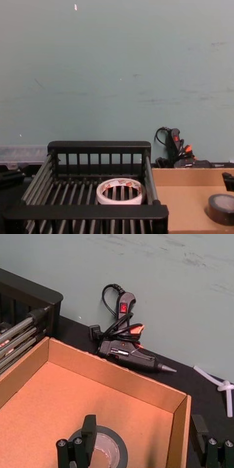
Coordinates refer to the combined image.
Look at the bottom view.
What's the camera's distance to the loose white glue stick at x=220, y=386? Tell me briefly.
359 mm.
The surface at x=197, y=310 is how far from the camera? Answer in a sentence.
The surface at x=197, y=310 sits about 338 mm away.
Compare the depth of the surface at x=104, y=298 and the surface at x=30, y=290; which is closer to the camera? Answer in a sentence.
The surface at x=30, y=290 is closer to the camera.
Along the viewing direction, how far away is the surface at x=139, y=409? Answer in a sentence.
The depth is 302 mm.
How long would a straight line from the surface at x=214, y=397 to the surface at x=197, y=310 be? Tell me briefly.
approx 138 mm
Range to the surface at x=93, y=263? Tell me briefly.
Estimated at 359 mm.
